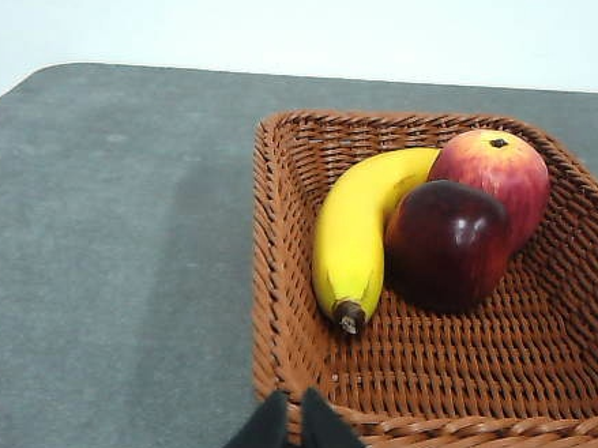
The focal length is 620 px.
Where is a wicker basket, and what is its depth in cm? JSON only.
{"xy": [576, 384], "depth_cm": 28.8}
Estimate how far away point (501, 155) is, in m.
0.34
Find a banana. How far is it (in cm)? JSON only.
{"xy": [364, 196], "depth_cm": 34.5}
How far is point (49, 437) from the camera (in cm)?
26.0
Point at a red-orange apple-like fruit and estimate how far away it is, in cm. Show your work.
Pixel: (446, 232)
Edge pixels: (430, 309), (461, 184)
Apparent size = sqrt((461 - 430)**2 + (309 - 184)**2) = 129 px
Real size ~ 6.6 cm
Depth = focal length * real size / apparent size = 620 * 6.6 / 129 = 31.7 cm
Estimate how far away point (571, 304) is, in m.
0.32
